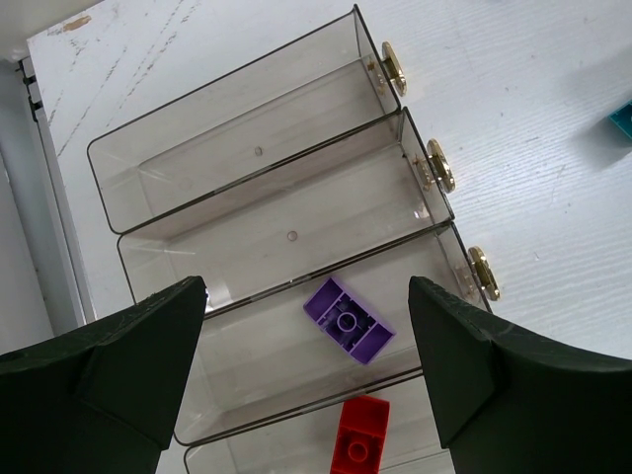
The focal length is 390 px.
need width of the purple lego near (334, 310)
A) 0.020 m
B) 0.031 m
B) 0.031 m
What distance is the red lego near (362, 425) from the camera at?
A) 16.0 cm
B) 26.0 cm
B) 26.0 cm
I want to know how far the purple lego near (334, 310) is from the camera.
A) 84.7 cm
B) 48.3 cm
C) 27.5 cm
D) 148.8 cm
C) 27.5 cm
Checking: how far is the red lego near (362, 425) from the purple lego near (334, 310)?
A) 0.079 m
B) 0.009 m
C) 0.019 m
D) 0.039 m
A) 0.079 m
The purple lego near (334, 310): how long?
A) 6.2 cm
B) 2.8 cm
A) 6.2 cm
